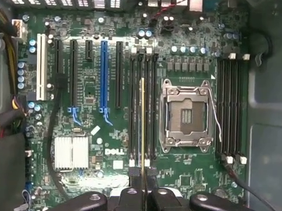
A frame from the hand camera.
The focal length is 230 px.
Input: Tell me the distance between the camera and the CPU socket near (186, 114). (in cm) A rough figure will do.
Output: ~32 cm
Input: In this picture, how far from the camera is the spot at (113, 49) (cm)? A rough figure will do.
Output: ~31 cm
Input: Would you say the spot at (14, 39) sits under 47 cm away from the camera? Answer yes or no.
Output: yes
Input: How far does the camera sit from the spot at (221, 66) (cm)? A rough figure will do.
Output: ~33 cm
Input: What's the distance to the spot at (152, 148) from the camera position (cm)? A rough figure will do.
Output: ~32 cm
